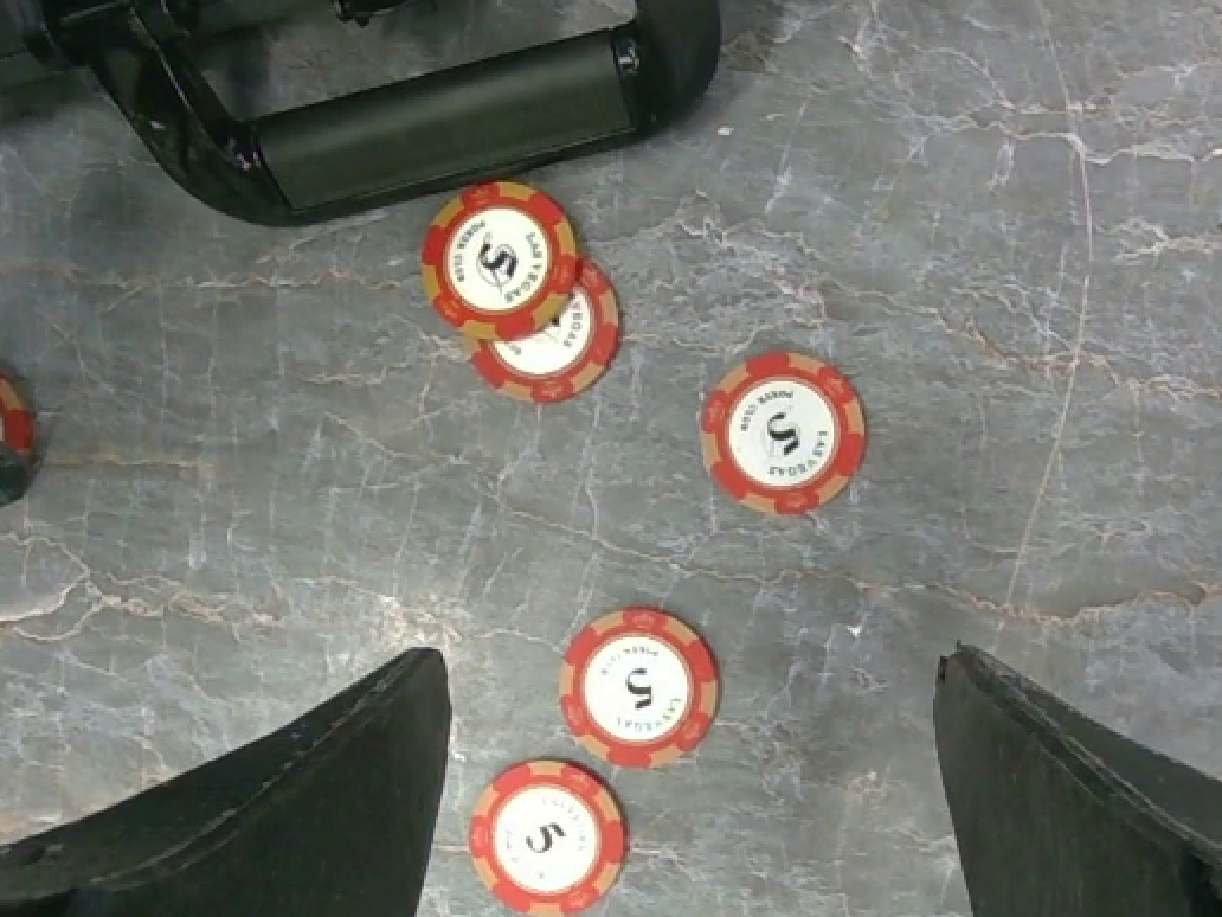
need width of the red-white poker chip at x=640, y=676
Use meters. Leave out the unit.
0.040
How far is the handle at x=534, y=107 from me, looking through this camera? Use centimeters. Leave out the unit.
24.0
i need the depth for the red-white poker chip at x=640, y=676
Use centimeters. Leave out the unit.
25.5
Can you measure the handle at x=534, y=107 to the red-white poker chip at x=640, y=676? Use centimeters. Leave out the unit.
13.8
